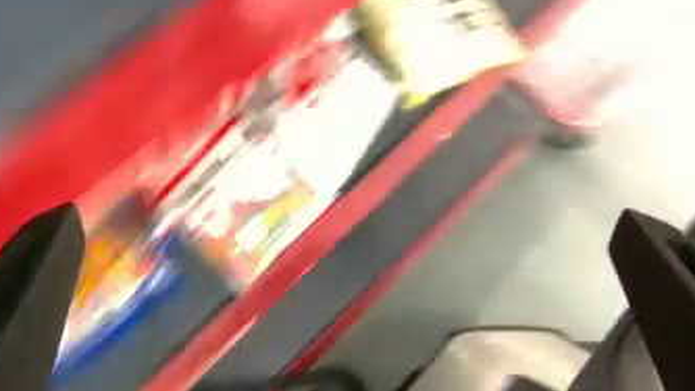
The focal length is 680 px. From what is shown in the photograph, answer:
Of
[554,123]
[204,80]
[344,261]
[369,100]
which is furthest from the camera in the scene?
[554,123]

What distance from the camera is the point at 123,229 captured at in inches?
23.47

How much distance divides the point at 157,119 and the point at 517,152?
1086 mm

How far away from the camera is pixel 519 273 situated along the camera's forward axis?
128.4 centimetres

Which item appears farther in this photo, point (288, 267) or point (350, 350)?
point (350, 350)

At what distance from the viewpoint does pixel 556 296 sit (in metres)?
1.28

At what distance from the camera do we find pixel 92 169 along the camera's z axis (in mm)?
227

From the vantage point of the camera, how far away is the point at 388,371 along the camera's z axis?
1.17 metres

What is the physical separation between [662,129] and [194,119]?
1386 millimetres

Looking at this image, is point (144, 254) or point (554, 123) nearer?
point (144, 254)

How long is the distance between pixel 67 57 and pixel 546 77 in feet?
4.13

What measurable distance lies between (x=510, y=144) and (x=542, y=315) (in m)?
0.32

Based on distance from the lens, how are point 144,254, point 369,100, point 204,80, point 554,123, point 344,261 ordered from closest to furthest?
point 204,80, point 144,254, point 369,100, point 344,261, point 554,123

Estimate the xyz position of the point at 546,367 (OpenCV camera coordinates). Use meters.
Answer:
(0.280, 0.244, 0.962)

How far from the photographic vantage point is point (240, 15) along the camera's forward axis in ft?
0.81

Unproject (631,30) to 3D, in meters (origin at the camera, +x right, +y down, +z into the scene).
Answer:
(0.578, -0.334, 1.467)

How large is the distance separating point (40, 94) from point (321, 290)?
88.9 centimetres

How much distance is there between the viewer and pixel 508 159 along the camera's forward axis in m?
1.25

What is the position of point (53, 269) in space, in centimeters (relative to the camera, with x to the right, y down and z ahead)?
(-4.8, 1.2, 10.7)

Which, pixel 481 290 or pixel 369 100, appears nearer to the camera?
pixel 369 100

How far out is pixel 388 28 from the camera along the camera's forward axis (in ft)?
2.42

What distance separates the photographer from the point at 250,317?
2.062 ft

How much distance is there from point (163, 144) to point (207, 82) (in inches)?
1.08
